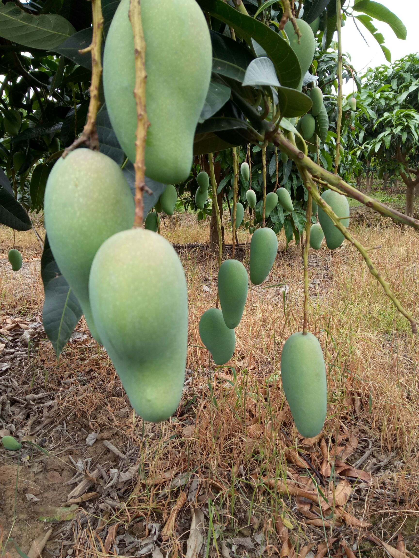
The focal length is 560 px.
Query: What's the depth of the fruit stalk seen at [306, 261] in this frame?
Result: 0.628 meters
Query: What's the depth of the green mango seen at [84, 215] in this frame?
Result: 0.369 meters
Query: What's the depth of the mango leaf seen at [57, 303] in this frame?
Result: 0.556 meters
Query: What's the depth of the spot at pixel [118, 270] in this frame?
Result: 0.345 meters
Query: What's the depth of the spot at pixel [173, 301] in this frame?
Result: 0.361 meters
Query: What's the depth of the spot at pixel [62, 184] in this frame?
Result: 0.372 meters
